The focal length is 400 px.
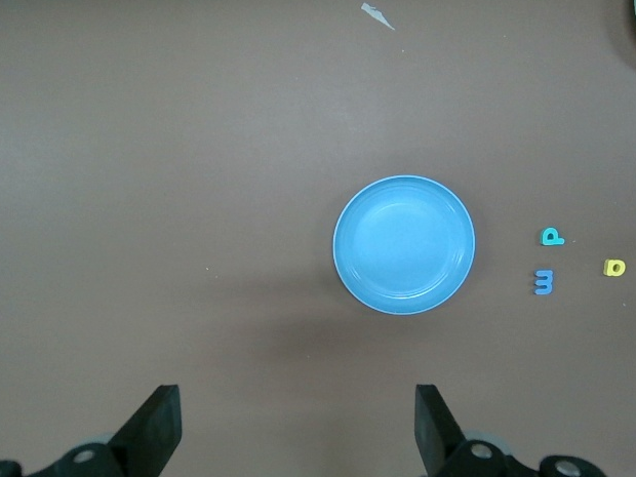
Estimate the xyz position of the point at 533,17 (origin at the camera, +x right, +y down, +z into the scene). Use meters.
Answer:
(0.290, -0.296, 0.527)

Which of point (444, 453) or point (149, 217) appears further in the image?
point (149, 217)

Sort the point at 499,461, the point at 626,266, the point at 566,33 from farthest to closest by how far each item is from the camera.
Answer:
the point at 626,266
the point at 566,33
the point at 499,461

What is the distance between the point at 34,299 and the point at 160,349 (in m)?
0.205

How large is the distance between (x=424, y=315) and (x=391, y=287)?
0.068m

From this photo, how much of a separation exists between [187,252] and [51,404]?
334 millimetres

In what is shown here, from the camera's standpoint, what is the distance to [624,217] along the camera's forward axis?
558 mm

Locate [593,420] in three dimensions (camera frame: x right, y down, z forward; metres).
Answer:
(0.425, 0.280, 0.598)

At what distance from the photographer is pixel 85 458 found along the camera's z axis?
0.102 meters

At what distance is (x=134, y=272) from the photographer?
594mm

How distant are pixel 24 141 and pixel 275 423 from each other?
55.9 cm

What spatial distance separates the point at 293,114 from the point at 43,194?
0.384 metres

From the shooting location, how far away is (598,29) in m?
0.526

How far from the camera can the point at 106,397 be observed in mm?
622

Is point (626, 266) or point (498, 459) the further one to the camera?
point (626, 266)

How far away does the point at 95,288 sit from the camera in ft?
1.967

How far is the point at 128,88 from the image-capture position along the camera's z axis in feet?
1.836

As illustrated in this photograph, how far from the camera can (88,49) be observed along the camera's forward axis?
0.554 meters

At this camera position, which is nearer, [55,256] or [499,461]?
[499,461]

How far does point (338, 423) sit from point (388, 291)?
0.738 ft

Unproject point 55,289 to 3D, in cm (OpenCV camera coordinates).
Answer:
(-39.6, 7.8, 60.2)

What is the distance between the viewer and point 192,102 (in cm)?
55.8

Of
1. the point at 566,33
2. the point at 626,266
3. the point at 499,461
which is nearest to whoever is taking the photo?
the point at 499,461
